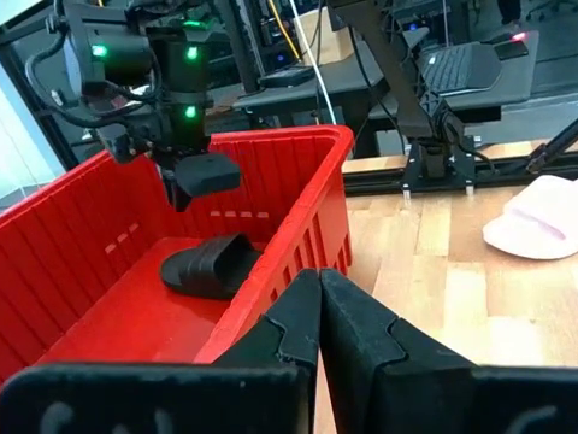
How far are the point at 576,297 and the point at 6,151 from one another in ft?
18.233

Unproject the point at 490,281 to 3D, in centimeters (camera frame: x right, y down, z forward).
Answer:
(26.0, 8.3, 50.4)

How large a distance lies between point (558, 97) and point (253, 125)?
3222 mm

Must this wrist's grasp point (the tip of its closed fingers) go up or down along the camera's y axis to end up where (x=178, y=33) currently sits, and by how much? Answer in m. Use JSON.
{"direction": "up", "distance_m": 0.198}

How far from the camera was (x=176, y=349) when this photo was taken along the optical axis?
527 mm

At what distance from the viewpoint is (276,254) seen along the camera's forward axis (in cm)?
32.0

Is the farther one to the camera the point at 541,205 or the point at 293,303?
the point at 541,205

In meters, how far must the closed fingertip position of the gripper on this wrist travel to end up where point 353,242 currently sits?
0.563

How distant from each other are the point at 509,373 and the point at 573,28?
4577 millimetres

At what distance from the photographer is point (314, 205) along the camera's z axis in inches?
15.35

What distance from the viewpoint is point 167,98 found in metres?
0.391

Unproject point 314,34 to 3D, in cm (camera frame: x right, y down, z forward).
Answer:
(8.2, -58.0, 124.1)

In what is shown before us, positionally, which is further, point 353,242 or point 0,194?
point 0,194

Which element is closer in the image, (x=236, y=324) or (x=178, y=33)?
(x=236, y=324)

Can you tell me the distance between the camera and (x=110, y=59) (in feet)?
1.112

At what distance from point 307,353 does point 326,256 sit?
1.391 feet

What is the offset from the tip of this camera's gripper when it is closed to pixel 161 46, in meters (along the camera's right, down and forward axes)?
(-0.130, -0.183, 0.260)

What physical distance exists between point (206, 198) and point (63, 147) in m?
5.243

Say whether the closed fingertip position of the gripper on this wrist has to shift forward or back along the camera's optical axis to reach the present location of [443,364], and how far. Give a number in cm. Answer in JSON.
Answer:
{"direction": "back", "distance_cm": 5.2}

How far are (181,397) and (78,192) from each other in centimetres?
67.0

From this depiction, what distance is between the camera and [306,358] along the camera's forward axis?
2.37 inches

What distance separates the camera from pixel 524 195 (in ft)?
1.815

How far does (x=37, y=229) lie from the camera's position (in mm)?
555

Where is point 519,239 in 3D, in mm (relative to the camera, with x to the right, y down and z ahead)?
(312, 30, 529)

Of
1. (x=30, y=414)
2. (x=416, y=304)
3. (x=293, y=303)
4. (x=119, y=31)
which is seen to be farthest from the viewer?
(x=416, y=304)

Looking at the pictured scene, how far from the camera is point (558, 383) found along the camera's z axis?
0.113 feet

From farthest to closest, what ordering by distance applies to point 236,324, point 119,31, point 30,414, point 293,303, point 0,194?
point 0,194 → point 119,31 → point 236,324 → point 293,303 → point 30,414
